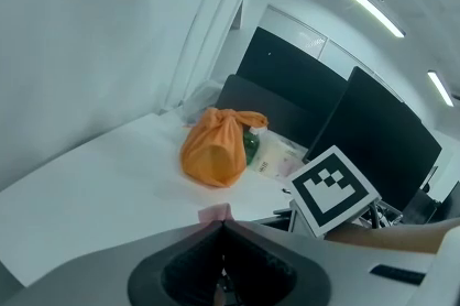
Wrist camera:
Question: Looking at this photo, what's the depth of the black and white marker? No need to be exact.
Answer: approximately 5 inches

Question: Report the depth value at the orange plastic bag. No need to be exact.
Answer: approximately 13 inches

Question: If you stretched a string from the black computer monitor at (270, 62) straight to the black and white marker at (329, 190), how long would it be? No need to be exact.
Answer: approximately 23 inches

